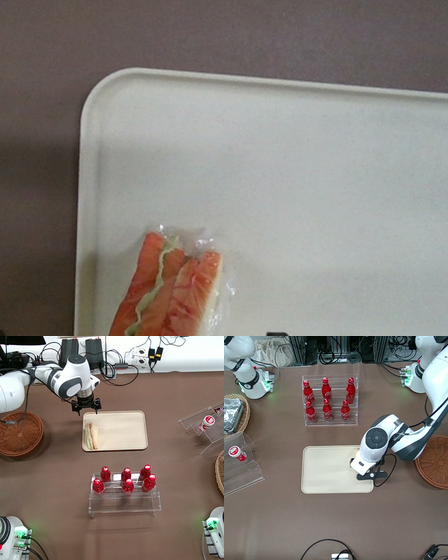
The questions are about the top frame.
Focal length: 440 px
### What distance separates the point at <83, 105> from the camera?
Depth: 26.9 cm.

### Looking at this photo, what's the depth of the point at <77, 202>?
About 27.6 cm from the camera.

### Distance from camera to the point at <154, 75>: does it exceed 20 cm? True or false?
True

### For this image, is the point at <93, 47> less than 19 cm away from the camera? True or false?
False

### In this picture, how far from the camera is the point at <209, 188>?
Roughly 28.2 cm from the viewpoint.

